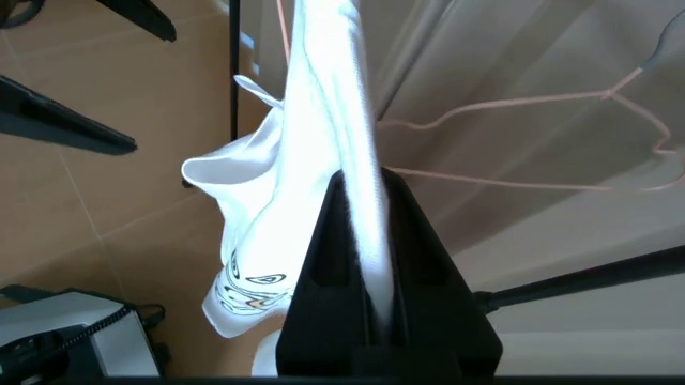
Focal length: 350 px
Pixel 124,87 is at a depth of 125.5 cm.
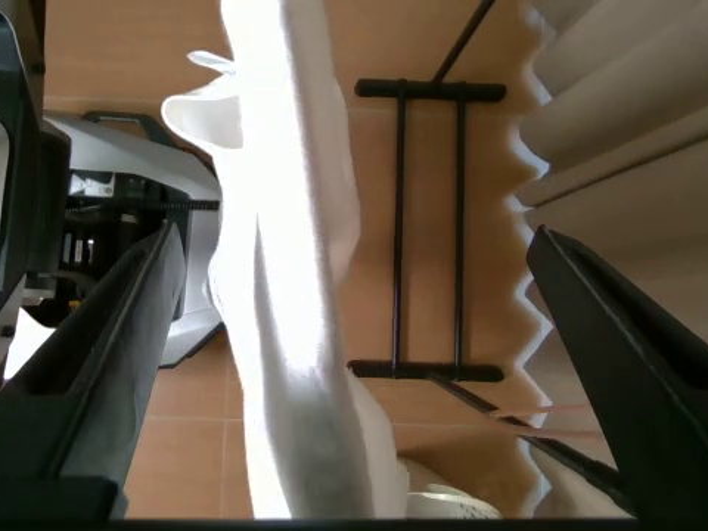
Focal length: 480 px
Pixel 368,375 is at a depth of 118.8 cm.
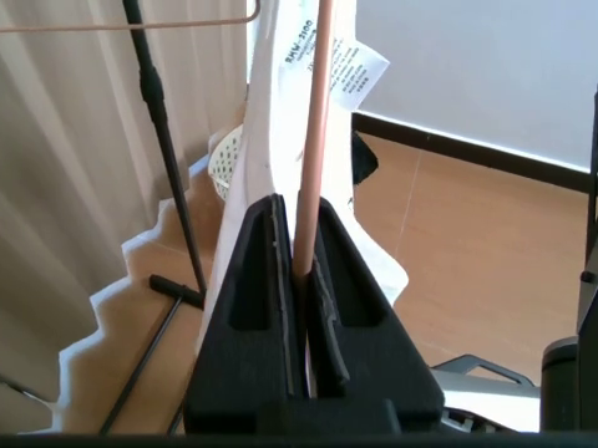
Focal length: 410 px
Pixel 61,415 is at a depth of 99.6 cm.
